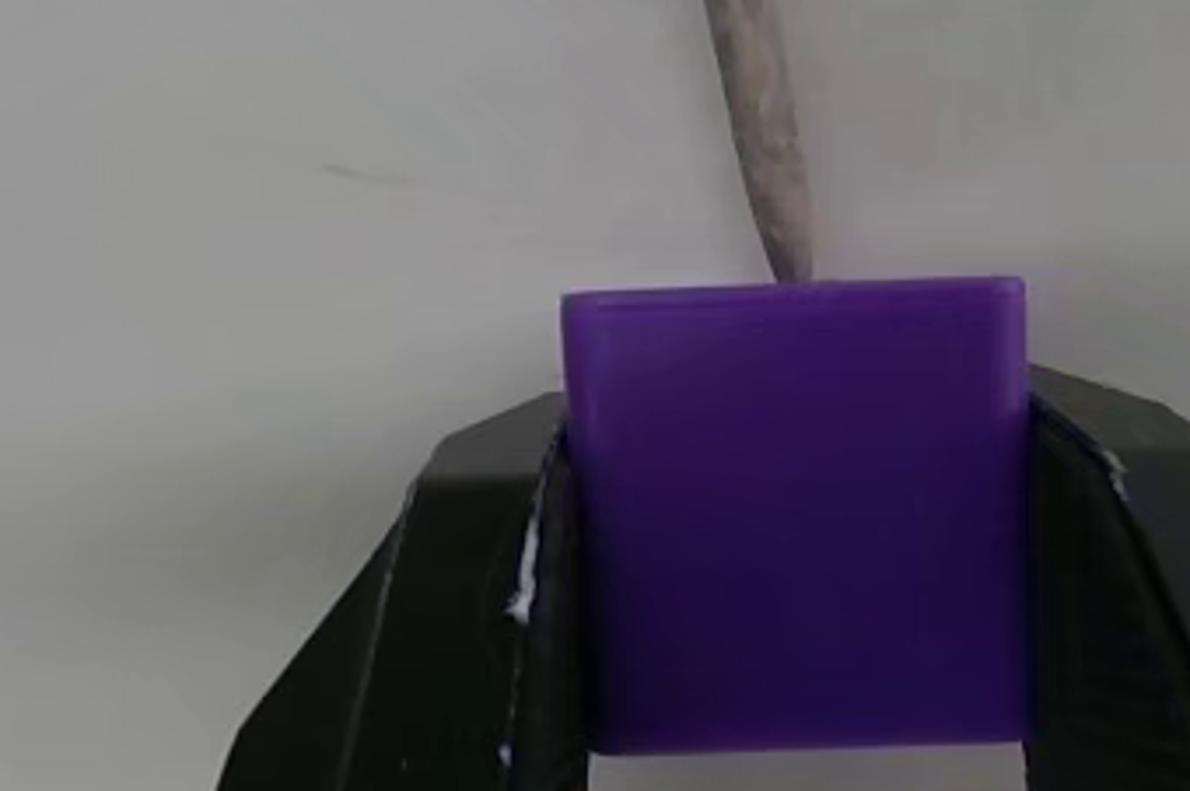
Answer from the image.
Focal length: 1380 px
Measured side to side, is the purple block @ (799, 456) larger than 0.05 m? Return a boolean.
False
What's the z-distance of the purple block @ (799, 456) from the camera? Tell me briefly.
Maybe 0.084 m.
